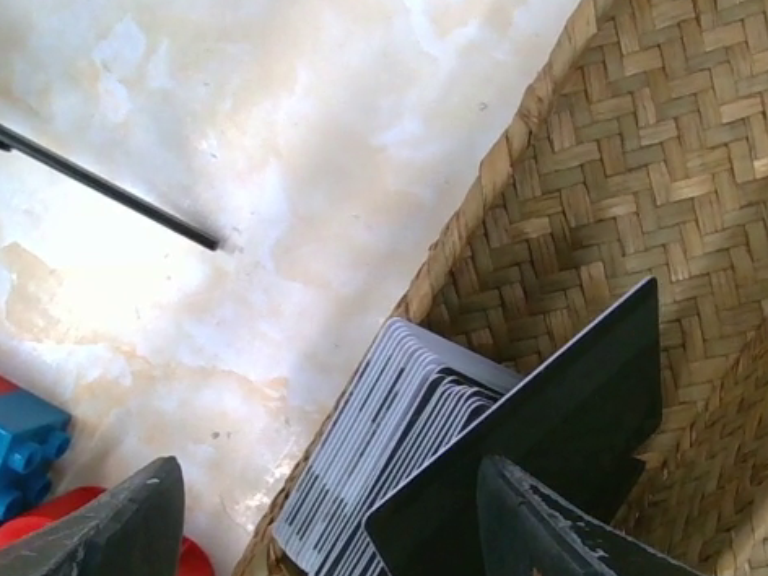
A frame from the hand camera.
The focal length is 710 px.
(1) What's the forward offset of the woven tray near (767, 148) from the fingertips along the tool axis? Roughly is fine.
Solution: Approximately 8 centimetres.
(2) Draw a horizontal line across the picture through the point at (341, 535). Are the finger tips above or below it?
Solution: Above.
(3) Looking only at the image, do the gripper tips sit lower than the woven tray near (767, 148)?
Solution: Yes.
